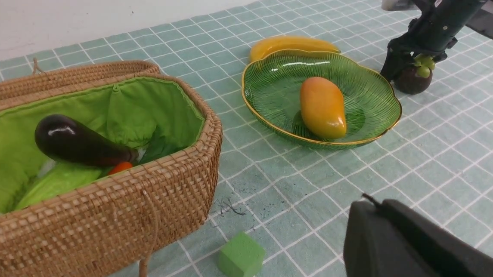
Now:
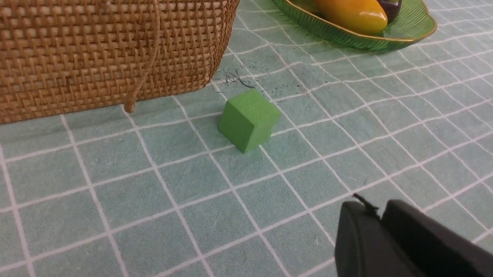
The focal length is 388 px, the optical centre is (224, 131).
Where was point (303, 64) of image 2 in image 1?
[285, 178]
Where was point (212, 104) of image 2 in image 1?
[211, 241]
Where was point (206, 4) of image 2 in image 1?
[191, 182]
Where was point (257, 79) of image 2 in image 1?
[247, 203]
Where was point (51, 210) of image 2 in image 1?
out of view
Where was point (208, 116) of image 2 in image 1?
[208, 255]
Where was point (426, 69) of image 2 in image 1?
[399, 152]
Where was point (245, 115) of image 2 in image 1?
[235, 259]
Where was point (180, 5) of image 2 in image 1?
[170, 191]
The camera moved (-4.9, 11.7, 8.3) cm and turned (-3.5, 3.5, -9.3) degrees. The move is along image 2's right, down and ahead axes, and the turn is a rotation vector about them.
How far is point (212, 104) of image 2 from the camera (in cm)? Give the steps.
In image 1: (211, 241)
Lens distortion: small
Corrected for the turn = (211, 241) rotated by (3.5, -3.5, 9.3) degrees = (172, 211)
Disparity in y = 211 - 104 = 107 px
Pixels from centre = 211 - 131 = 80 px
Depth = (focal length · move down - pixels from centre · move ahead) / disparity = (388 · 11.7 - 80 · 8.3) / 107 = (4539.6 - 664) / 107 = 3875.6 / 107 = 36.2 cm
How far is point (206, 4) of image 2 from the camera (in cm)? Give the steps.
In image 1: (191, 182)
Lens distortion: small
Corrected for the turn = (191, 182) rotated by (3.5, -3.5, 9.3) degrees = (161, 151)
Disparity in y = 151 - 4 = 147 px
Pixels from centre = 151 - 131 = 20 px
Depth = (focal length · move down - pixels from centre · move ahead) / disparity = (388 · 11.7 - 20 · 8.3) / 147 = (4539.6 - 166) / 147 = 4373.6 / 147 = 29.8 cm
